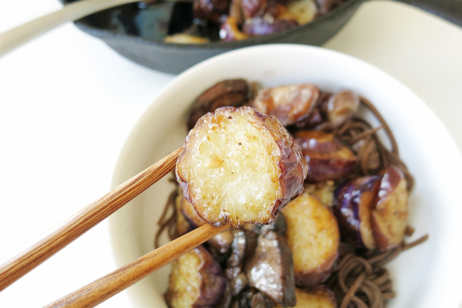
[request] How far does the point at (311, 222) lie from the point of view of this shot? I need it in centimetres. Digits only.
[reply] 17.1
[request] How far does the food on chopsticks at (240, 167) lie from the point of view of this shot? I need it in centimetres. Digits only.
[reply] 11.8
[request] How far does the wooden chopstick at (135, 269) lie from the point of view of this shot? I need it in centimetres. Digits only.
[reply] 12.6
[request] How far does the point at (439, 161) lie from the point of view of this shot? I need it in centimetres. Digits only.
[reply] 17.0
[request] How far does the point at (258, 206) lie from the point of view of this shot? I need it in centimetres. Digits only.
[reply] 11.6
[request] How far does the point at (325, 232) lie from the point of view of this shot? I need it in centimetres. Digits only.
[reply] 16.9
